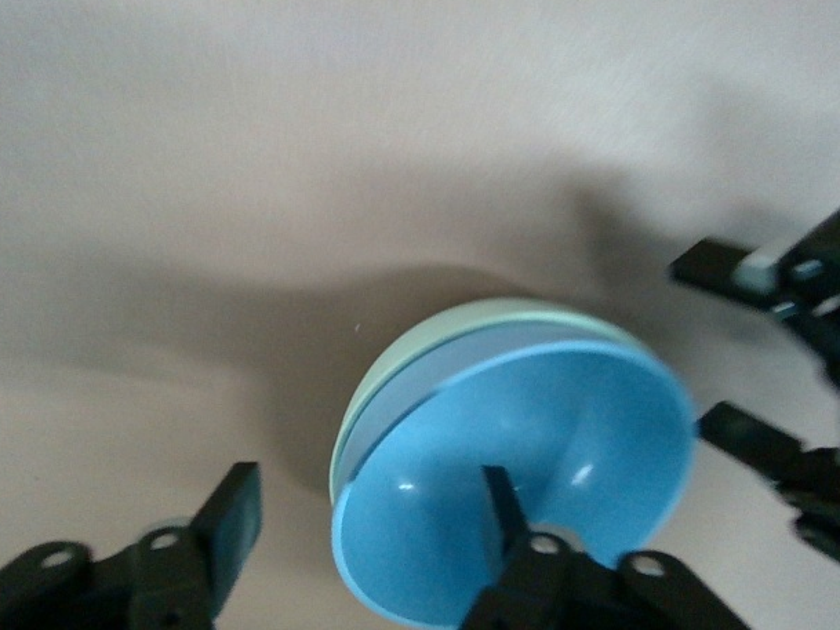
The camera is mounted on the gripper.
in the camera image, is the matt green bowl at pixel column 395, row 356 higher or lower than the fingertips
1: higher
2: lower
1

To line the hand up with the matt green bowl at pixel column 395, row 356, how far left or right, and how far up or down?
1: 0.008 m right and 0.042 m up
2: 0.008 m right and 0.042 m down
1

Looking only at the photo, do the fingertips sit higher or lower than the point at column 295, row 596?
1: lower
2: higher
2

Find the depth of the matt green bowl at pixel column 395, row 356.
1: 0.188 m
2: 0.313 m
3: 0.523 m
1

